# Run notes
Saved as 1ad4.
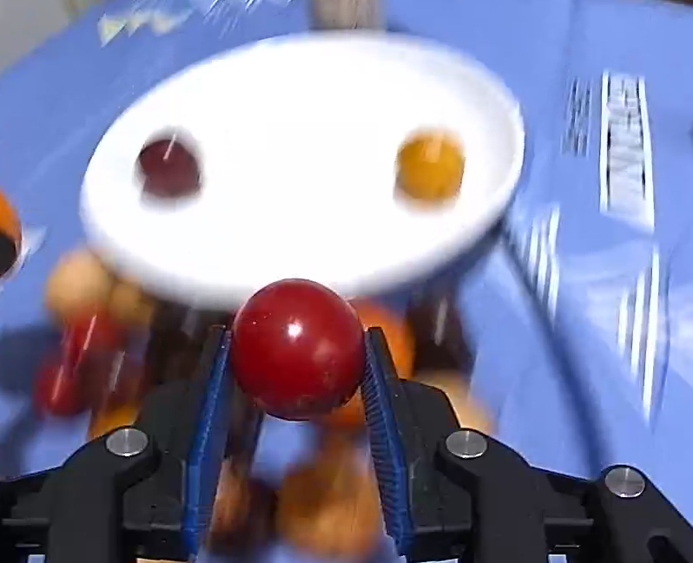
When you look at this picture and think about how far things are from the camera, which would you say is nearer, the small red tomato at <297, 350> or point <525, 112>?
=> small red tomato at <297, 350>
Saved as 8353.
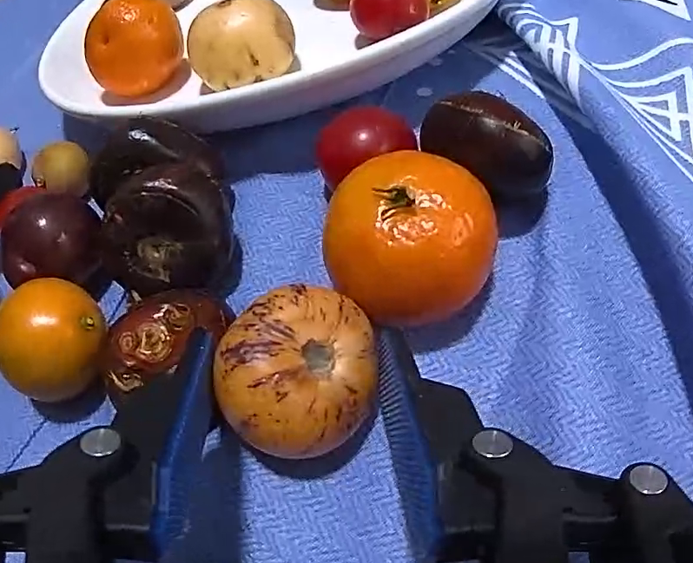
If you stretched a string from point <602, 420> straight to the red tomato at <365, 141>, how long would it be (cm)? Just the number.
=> 10.1
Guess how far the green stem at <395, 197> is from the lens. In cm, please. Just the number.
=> 12.1
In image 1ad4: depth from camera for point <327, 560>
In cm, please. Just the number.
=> 17.7
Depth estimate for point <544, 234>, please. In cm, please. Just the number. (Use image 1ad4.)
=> 26.9
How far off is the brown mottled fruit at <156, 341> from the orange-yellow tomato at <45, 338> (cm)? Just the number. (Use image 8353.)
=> 3.3
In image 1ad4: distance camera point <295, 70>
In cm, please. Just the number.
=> 37.5
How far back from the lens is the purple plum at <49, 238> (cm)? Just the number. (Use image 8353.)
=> 15.0
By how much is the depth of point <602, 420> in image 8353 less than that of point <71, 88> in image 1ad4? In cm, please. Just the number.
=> 32.8
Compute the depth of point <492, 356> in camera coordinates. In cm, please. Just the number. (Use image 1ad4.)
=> 22.7
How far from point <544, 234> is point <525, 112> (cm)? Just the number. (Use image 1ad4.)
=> 11.8
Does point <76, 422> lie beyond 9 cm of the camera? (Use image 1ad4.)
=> Yes.
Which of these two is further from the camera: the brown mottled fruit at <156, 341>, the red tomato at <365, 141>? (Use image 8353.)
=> red tomato
